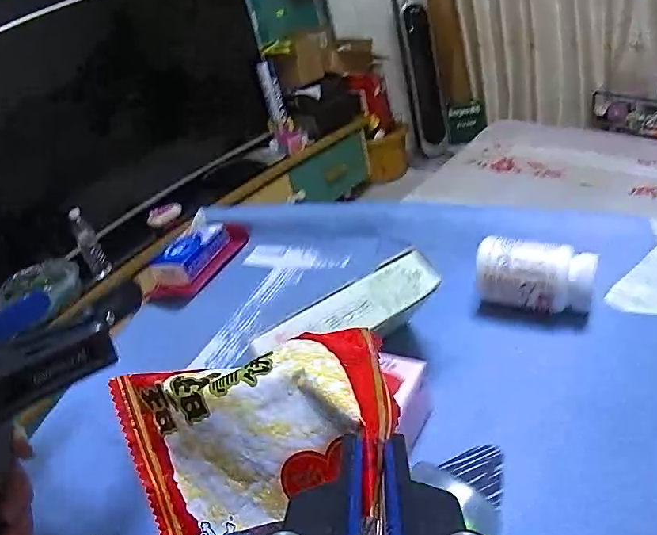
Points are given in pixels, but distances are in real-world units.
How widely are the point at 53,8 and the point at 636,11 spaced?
270.3 cm

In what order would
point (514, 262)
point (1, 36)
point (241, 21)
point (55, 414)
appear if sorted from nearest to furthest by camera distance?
point (514, 262) → point (55, 414) → point (1, 36) → point (241, 21)

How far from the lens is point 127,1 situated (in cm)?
154.1

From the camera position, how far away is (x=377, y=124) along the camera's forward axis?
7.852 ft

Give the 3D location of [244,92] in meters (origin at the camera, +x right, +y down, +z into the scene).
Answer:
(-0.380, -0.781, 2.048)

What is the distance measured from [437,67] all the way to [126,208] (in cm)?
168.0

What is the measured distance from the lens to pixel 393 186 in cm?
237.2

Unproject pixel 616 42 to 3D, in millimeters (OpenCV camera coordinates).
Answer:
(1531, -1306, 2144)

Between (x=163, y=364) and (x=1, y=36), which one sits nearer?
(x=163, y=364)

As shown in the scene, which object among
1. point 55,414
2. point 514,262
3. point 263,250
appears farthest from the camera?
point 263,250

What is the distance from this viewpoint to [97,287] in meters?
1.425

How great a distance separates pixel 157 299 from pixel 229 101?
5.667 feet

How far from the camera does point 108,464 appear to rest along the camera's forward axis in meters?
0.301

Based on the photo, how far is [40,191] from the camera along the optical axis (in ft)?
4.849

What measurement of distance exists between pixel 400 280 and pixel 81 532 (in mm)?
263

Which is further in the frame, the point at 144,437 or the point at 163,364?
the point at 163,364

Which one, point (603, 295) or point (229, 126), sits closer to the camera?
point (603, 295)

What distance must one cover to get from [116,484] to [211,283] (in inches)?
9.15

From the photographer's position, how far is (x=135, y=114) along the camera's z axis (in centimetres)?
170.8

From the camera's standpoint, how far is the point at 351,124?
7.304 feet

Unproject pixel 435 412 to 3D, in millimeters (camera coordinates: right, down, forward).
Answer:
(63, 85, 273)

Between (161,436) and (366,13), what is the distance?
2.630m

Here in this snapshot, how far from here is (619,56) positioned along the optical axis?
2.171 metres
